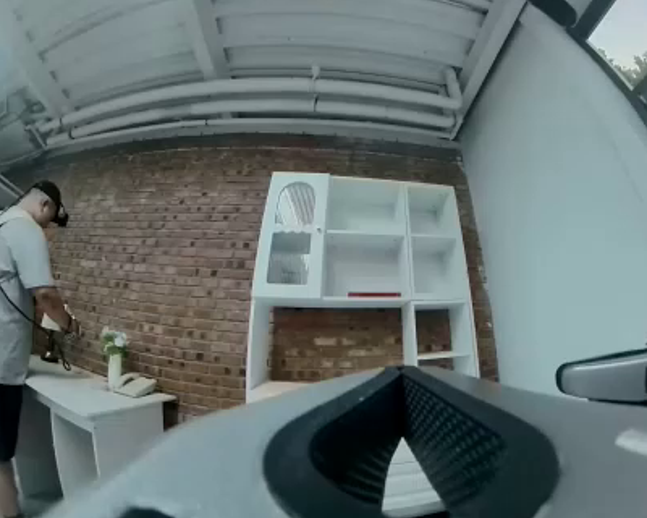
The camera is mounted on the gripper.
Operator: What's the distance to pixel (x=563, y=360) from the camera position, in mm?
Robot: 730 mm
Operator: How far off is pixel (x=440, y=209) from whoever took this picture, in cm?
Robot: 135.1 cm
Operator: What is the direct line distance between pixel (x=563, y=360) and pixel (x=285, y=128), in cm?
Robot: 227.6 cm
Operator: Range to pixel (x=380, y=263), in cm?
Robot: 135.5 cm
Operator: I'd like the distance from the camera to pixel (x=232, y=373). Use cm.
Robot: 128.7 cm
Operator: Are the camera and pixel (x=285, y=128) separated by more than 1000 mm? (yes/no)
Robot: Yes
